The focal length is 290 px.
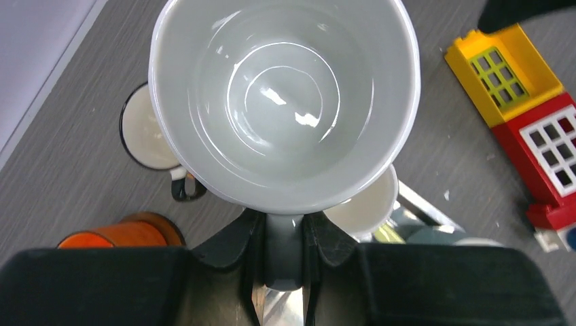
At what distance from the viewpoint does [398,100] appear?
10.1 centimetres

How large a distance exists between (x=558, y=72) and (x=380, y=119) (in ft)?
1.18

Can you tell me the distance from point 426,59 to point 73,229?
0.51 meters

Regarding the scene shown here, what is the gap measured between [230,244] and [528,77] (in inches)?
15.28

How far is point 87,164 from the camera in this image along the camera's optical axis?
396 millimetres

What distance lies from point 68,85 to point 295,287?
45.2 centimetres

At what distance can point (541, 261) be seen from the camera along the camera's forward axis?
323 millimetres

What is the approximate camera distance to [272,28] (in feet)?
0.39

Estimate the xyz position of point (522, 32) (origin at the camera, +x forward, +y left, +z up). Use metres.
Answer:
(0.301, -0.243, 0.138)

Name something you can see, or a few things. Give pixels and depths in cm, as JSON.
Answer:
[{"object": "dark-rimmed white cup", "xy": [145, 136], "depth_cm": 27.9}, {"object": "coaster", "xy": [162, 223], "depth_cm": 36.8}, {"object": "cream cup", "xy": [367, 204], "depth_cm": 25.6}, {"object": "orange cup", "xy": [112, 236], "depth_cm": 29.5}]

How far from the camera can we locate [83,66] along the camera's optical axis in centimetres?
40.2

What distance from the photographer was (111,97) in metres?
0.40

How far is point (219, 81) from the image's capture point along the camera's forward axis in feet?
0.39

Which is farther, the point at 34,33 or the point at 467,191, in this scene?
the point at 34,33

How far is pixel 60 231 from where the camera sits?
0.40 meters

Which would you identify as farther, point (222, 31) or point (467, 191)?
point (467, 191)

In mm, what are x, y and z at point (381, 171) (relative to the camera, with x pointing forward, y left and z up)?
(100, -32, -2)
